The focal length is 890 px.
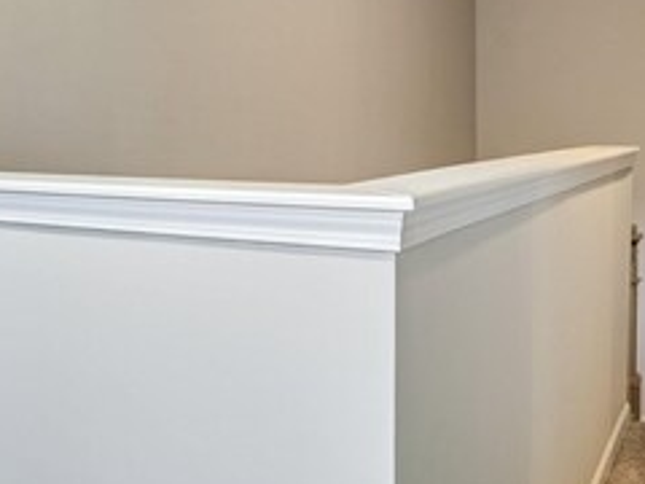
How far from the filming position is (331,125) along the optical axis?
3.53 metres

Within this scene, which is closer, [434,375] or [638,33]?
[434,375]

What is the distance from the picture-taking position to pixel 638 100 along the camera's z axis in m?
5.21

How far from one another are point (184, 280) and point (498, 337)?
2.02ft

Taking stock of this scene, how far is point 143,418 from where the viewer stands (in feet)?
4.57

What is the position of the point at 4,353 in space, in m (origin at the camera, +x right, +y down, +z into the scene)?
(-0.55, 0.19, 1.53)

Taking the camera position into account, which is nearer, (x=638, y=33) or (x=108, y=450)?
(x=108, y=450)

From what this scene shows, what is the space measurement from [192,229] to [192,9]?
4.82 ft

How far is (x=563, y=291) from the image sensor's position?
86.7 inches

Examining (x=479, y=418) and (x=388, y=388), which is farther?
(x=479, y=418)

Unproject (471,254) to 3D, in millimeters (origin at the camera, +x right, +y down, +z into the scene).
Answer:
(230, 13, 1455)

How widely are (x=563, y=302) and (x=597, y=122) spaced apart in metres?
3.37

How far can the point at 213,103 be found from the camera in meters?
2.72

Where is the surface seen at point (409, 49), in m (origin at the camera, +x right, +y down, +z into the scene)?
(0.42, -0.95, 4.35)

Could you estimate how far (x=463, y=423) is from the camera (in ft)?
4.85

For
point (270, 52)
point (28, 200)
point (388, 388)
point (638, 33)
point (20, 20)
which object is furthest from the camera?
point (638, 33)

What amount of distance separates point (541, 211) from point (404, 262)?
839mm

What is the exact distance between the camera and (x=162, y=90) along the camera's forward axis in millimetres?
2462

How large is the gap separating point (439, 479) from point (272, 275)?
39 cm

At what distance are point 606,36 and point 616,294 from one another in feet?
8.66

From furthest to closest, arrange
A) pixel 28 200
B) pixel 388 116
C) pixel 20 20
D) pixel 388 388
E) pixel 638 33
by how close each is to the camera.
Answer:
pixel 638 33 > pixel 388 116 > pixel 20 20 > pixel 28 200 > pixel 388 388

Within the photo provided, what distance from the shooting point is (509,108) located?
18.0 feet

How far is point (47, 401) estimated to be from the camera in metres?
1.49
